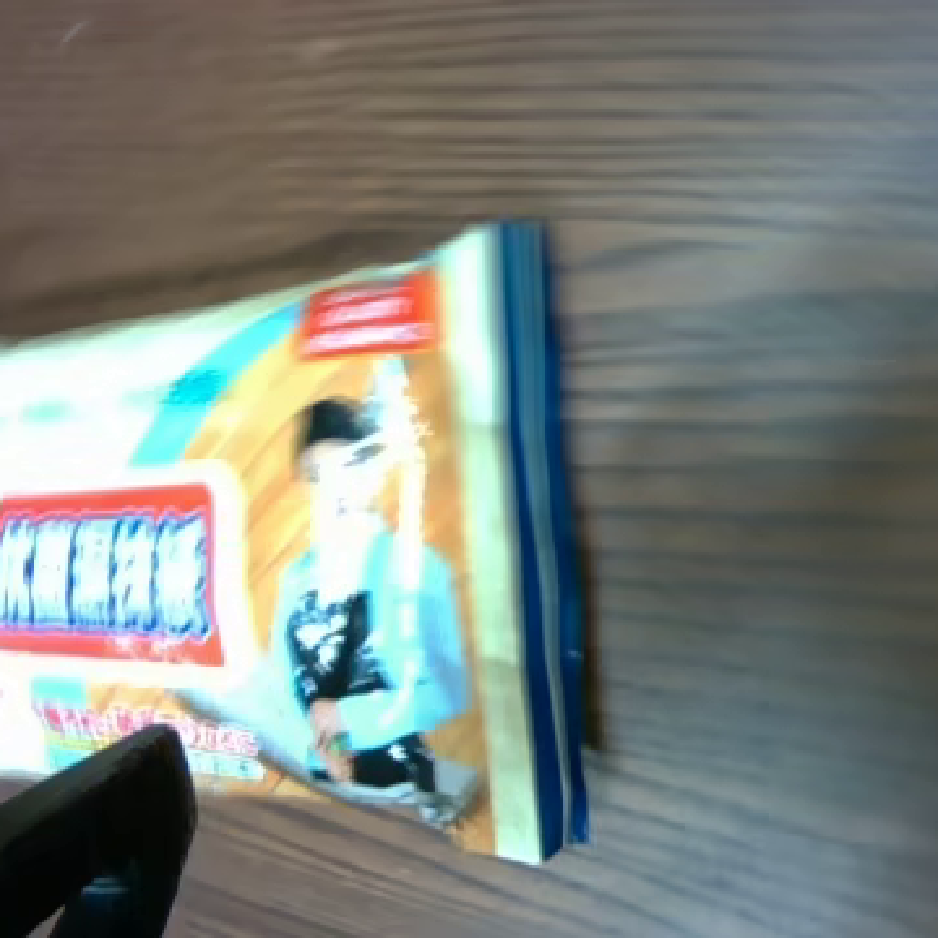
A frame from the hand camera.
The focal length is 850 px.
How far does the hand need to go straight ahead to be even with the packet?
approximately 8.5 cm
Lateral offset, tool tip to the packet?
left: 8.1 cm
